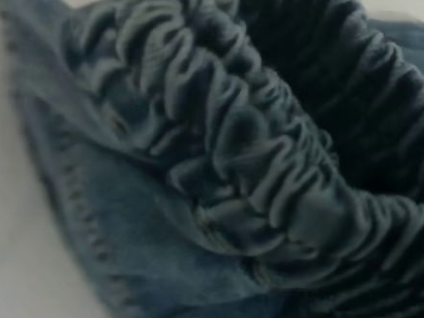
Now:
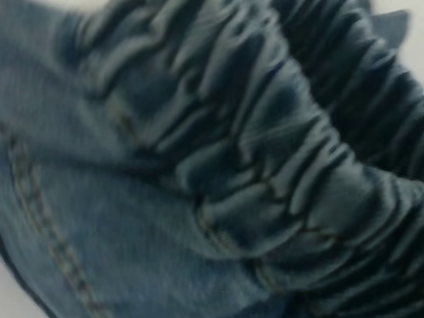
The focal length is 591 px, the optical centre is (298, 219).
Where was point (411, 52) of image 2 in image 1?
out of view
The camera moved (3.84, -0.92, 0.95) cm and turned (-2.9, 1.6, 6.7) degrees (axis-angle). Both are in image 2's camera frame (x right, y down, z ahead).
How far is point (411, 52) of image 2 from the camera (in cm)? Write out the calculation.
Match in image 1: out of view, so can't triangulate
Depth ≈ 52.6 cm
